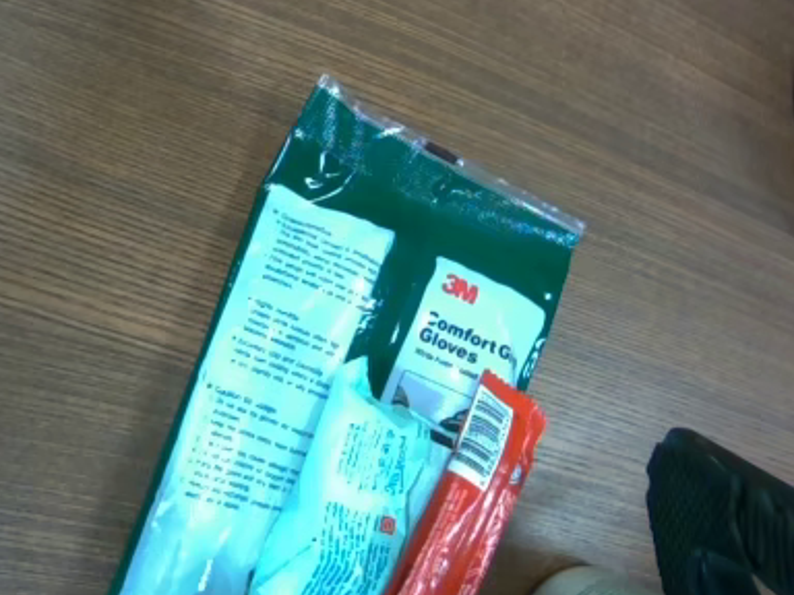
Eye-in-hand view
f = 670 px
> Euclidean distance, fingertips → the red tube pack? Measure in mm. Just the number.
146
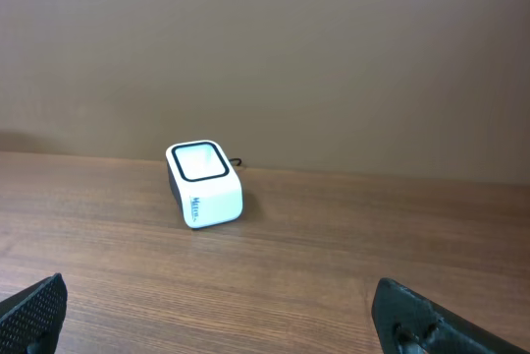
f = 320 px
> Euclidean distance, fingertips → the white box-shaped scanner? Measure in mm. Just the number.
353
